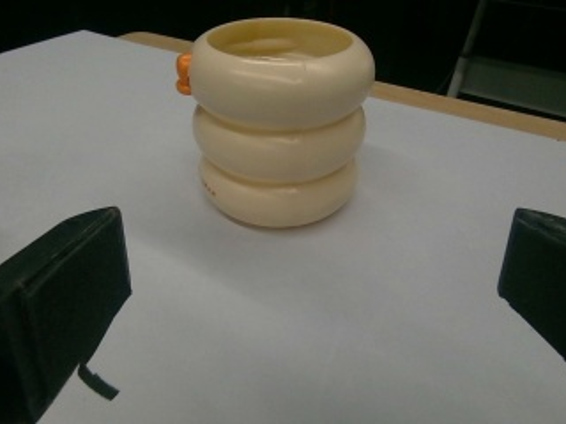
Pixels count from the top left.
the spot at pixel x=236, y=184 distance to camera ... 217 mm
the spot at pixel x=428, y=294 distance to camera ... 198 mm
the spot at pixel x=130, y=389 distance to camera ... 158 mm
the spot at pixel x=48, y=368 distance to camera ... 62 mm
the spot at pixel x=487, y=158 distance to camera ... 302 mm
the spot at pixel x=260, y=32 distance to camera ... 242 mm
